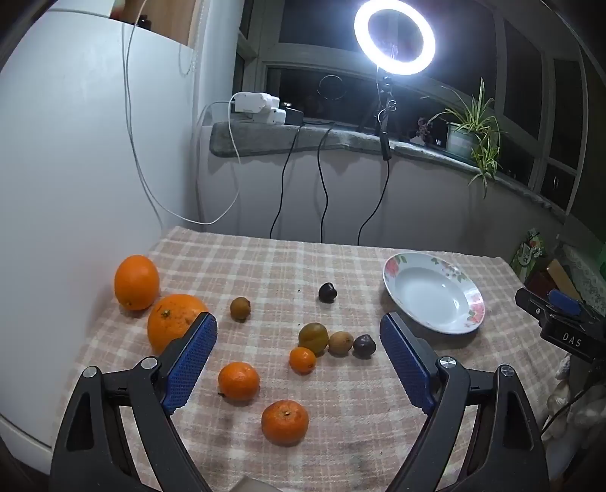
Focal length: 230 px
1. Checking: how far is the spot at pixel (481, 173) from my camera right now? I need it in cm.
Around 43.2 cm.
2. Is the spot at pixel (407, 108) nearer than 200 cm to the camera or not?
yep
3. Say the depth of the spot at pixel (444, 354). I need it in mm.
I'd estimate 229 mm.
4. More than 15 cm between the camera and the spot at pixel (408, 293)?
yep
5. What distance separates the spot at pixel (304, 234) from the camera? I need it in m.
About 0.626 m.
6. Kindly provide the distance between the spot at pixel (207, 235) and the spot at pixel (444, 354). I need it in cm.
roughly 42.4 cm
